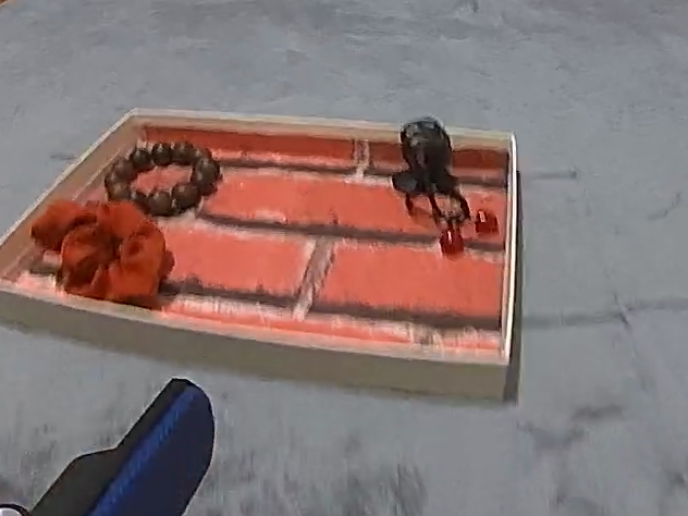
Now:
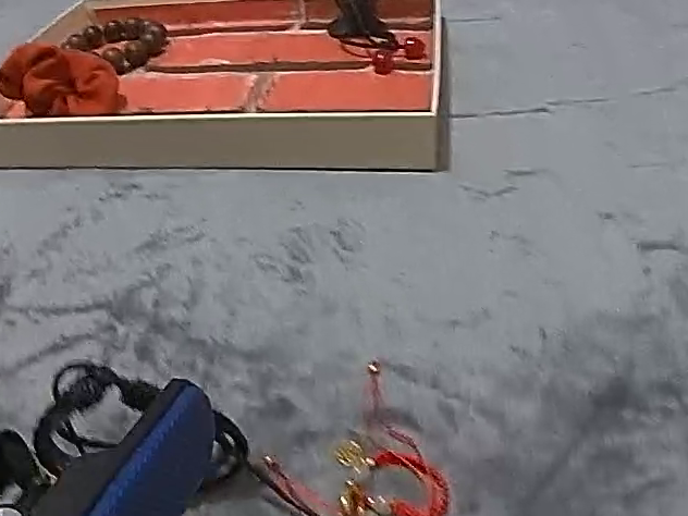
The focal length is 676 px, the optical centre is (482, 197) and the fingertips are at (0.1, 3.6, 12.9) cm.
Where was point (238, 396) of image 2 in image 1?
out of view
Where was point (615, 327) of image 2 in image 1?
out of view
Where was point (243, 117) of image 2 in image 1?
[298, 321]
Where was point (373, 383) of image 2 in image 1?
out of view
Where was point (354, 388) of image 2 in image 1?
out of view
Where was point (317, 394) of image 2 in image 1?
out of view
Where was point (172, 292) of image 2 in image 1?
out of view
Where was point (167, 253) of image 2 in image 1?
[217, 493]
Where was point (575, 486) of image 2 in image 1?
out of view
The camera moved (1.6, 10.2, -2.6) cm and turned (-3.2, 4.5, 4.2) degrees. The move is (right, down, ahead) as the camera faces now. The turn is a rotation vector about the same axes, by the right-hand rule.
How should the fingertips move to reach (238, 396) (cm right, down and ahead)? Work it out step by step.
Match in image 1: out of view, so can't triangulate
Estimated depth ≈ 23.5 cm
Right of the camera ≈ -9.2 cm
Down from the camera ≈ 7.5 cm
From the fingertips = (right, down, depth) − fingertips = (-9.2, 7.5, 23.5) − (0.1, 3.6, 12.9) = (-9.3, 3.9, 10.6) cm
Would the fingertips close on that exact spot? no
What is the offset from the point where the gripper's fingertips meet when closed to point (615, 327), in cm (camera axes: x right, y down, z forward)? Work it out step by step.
Match in image 1: out of view, so can't triangulate
Estimated depth ≈ 27.5 cm
Right of the camera ≈ 5.6 cm
Down from the camera ≈ 5.4 cm
From the fingertips = (right, down, depth) − fingertips = (5.6, 5.4, 27.5) − (0.1, 3.6, 12.9) = (5.5, 1.8, 14.6) cm
Would the fingertips close on that exact spot? no
